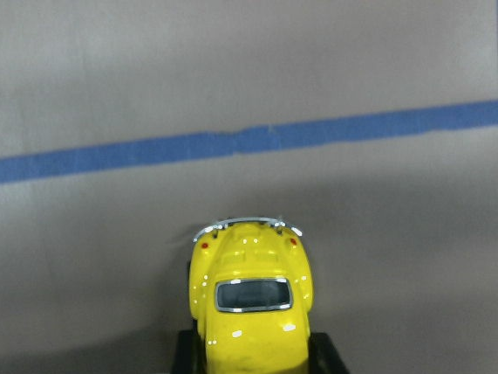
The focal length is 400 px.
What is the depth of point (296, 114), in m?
0.168
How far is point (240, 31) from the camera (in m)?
0.166
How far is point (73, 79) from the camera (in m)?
0.167
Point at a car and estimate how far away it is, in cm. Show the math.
Position in the image: (250, 290)
Edge pixels: (194, 318), (308, 318)
Size in pixels = 308 - 194 = 114 px
Physical size: about 4.3 cm
Depth = focal length * physical size / size in pixels = 400 * 4.3 / 114 = 15.1 cm
